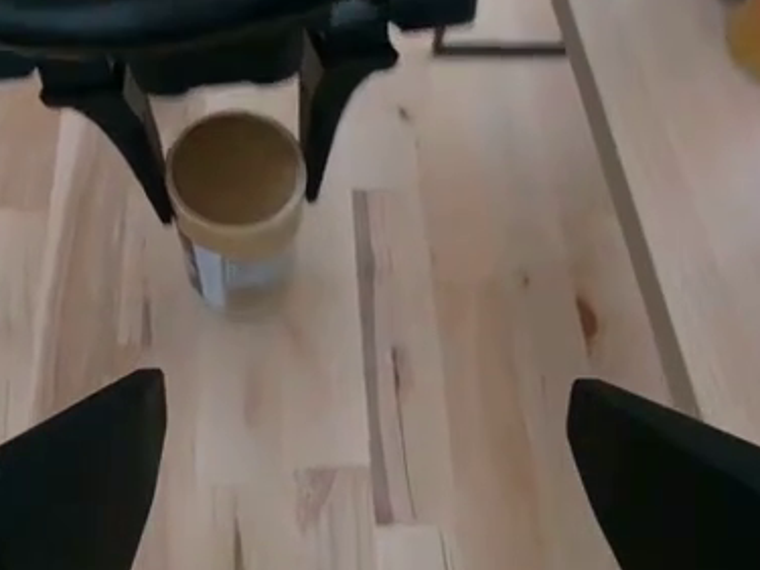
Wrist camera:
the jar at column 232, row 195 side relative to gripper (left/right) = Left
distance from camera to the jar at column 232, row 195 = 27.5cm
